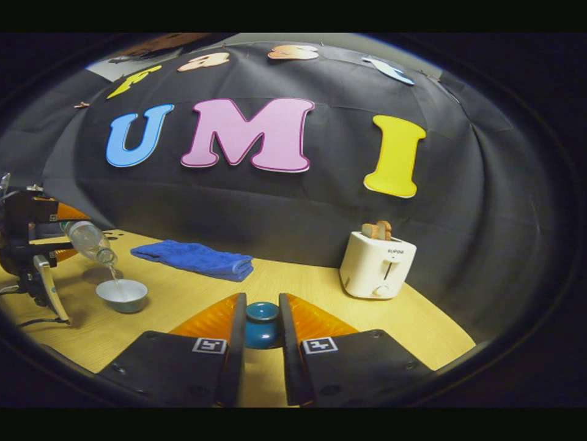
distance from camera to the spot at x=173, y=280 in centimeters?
Estimated at 35.4 cm.

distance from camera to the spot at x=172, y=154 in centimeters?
Estimated at 52.6 cm.

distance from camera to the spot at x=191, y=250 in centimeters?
Estimated at 55.0 cm.

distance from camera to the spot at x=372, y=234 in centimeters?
Estimated at 41.6 cm.

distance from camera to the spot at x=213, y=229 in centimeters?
Estimated at 58.3 cm.

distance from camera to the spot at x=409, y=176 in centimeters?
Estimated at 51.6 cm.

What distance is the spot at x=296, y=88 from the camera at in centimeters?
51.3 cm.

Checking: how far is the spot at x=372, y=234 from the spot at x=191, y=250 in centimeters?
I get 52.4 cm.

